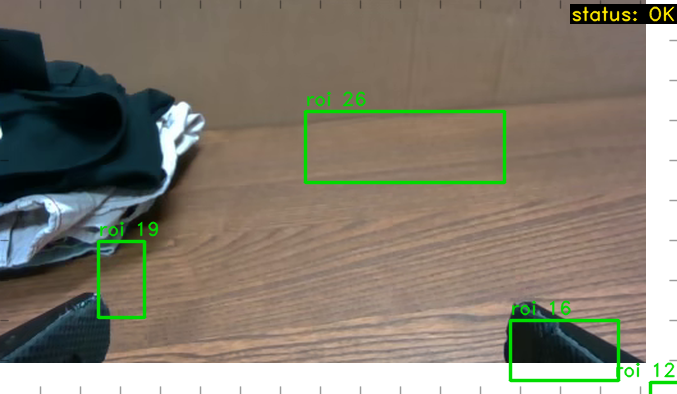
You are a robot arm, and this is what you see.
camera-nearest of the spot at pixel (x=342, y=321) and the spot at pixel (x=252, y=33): The spot at pixel (x=342, y=321)
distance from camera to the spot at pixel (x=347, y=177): 19 inches
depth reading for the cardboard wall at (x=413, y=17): 22 inches
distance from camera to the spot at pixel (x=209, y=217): 17 inches
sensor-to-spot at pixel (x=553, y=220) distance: 16 inches
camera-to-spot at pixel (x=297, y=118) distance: 25 inches
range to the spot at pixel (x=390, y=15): 22 inches
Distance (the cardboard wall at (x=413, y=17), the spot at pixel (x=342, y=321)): 17 inches
